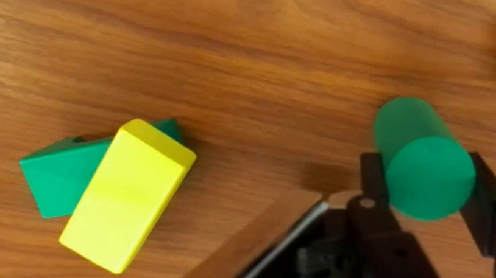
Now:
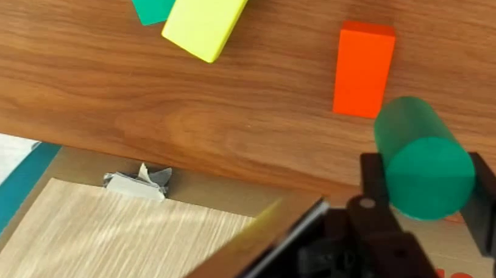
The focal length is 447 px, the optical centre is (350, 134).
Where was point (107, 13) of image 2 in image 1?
[13, 187]
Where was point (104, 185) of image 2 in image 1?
out of view
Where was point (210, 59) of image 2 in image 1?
[119, 268]
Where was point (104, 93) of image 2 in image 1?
[4, 274]
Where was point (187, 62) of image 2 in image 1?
hidden
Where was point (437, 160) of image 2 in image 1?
moved
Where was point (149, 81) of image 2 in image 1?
[60, 262]
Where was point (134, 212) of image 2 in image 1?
out of view
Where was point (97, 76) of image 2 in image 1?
out of view
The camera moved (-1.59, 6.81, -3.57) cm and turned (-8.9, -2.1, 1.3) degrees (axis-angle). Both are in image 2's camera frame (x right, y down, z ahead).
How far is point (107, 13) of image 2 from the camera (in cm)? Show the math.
Match in image 1: (13, 187)
Lens distortion: small
Without the rotation = (13, 187) rotated by (8.9, 2.1, -1.3) degrees = (41, 124)
Parallax in y = 124 - 13 = 111 px
Pixels from centre = 124 - 134 = -10 px
Depth = (focal length * move down - pixels from centre * move ahead) / parallax = (447 * 6.81 - (-10) * (-3.57)) / 111 = (3044.07 - 35.7) / 111 = 3008.37 / 111 = 27.1 cm
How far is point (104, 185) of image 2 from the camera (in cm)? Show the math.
Match in image 1: out of view, so can't triangulate
Depth by eye ≈ 33.6 cm
